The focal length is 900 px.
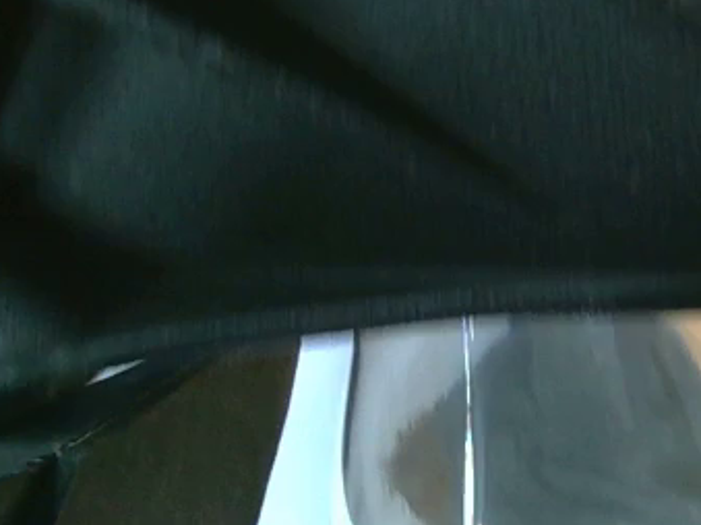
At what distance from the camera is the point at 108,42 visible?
0.071m

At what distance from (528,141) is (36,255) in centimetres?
4.5

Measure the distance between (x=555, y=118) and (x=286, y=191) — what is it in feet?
0.076

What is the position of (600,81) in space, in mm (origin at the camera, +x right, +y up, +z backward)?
(18, 13, -62)

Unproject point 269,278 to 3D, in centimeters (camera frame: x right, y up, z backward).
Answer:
(-0.6, -0.1, -8.1)

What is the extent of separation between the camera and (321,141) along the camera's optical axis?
0.233ft

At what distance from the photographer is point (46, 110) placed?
7.8 cm

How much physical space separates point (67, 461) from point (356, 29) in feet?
0.168

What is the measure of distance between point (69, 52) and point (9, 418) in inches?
1.70

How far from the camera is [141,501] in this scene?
0.342ft

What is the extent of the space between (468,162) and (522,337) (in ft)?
0.161

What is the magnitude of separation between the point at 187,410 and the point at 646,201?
0.067 metres

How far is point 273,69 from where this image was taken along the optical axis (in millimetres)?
67

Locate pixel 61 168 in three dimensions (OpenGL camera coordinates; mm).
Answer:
(-23, 8, -81)

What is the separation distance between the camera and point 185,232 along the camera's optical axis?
0.267ft

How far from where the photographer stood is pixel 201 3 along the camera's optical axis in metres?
0.065

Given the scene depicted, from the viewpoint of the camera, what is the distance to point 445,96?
0.066m

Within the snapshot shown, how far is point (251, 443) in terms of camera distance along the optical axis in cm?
13.7
